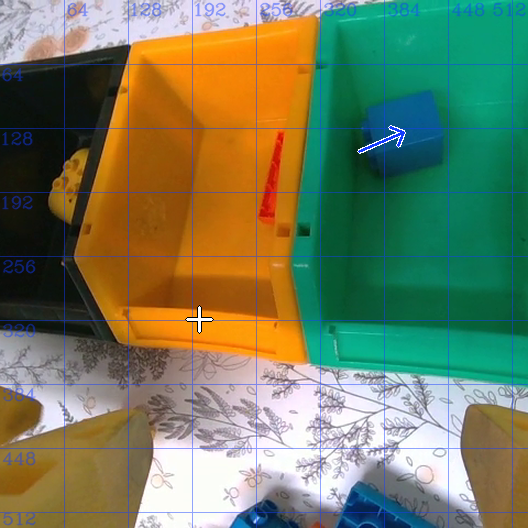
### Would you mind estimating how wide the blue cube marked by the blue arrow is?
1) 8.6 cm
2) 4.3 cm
2)

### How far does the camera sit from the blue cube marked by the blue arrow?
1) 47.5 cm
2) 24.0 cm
2)

